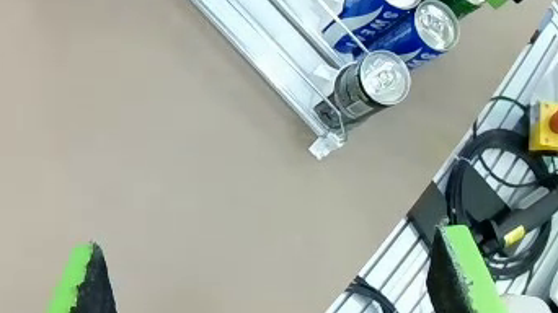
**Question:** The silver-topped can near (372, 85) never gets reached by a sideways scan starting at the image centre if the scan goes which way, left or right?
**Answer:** left

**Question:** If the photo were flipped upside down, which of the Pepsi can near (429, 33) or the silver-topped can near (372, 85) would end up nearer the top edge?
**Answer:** the silver-topped can

